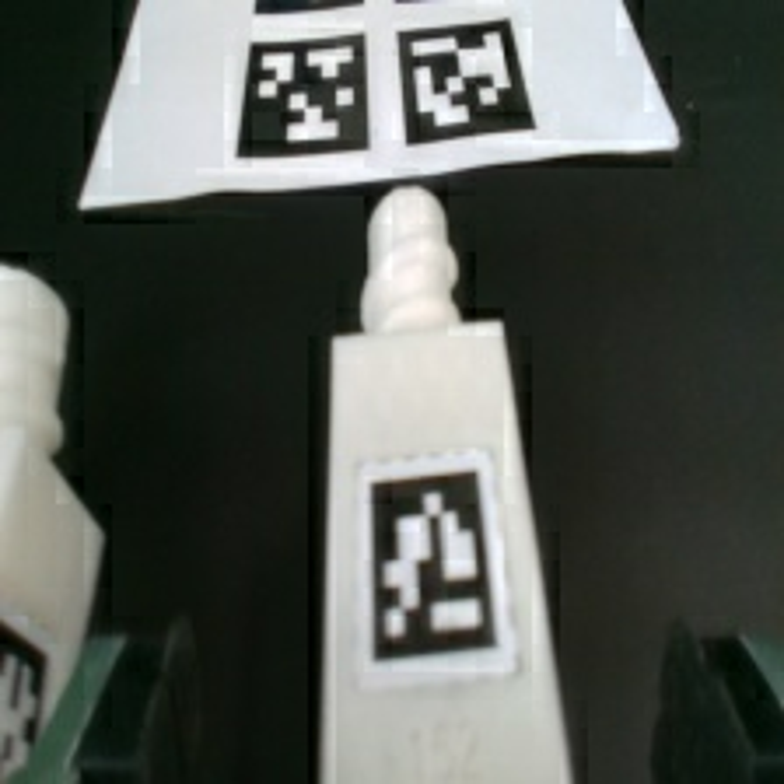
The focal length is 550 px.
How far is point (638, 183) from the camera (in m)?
0.19
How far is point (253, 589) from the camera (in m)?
0.13
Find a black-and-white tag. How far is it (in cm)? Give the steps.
Pixel: (435, 607)
Edges: (362, 575), (501, 561)
Size in the image = sqrt((501 - 362)**2 + (575 - 561)**2) = 140 px
Actual size ~ 2.3 cm
Distance = focal length * actual size / size in the image = 550 * 2.3 / 140 = 9.0 cm
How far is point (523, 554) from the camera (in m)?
0.09
